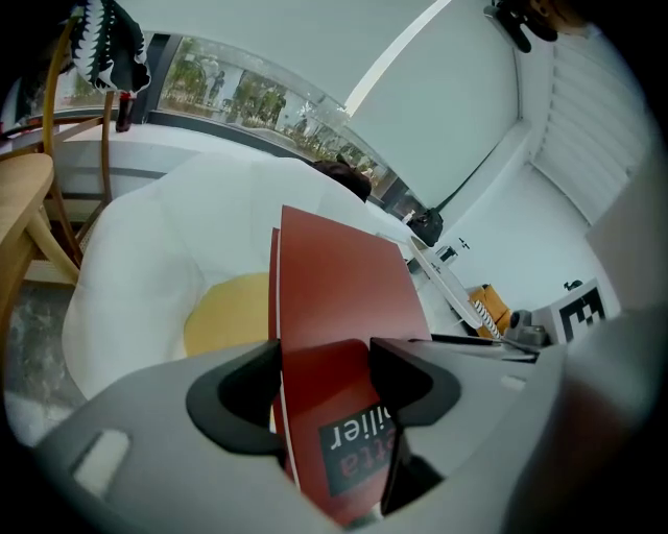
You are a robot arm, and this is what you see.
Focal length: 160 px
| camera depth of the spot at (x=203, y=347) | 22 cm |
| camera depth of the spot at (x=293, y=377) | 7 cm |
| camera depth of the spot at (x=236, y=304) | 32 cm |
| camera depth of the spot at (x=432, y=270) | 55 cm |
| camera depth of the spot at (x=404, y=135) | 72 cm |
